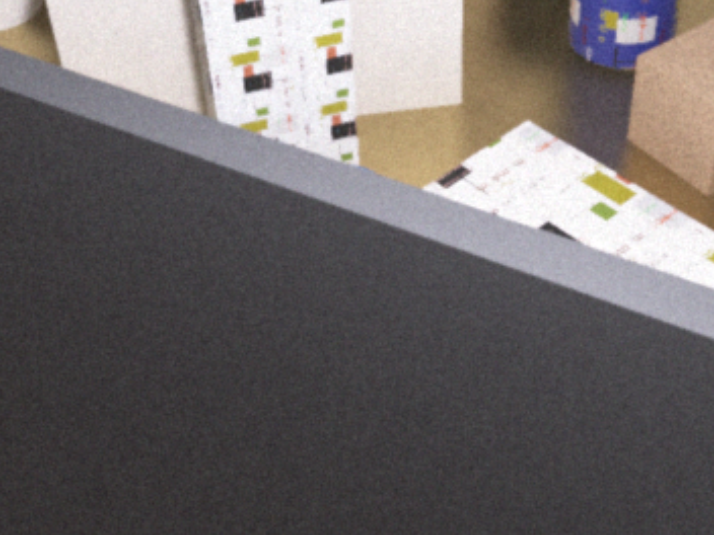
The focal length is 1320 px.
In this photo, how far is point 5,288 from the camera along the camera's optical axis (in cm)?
58.9

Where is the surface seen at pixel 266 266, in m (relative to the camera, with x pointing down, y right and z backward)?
(0.000, -0.032, -0.477)

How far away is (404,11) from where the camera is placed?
856mm

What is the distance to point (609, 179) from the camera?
32.78 inches

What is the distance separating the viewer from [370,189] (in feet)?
1.444

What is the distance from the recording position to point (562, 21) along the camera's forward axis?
980mm

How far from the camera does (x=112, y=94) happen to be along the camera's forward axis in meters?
0.484

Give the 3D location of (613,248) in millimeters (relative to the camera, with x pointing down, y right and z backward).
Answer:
(-12, 154, -788)

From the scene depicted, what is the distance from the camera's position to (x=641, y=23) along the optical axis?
89.9cm

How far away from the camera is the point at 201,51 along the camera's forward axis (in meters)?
0.791
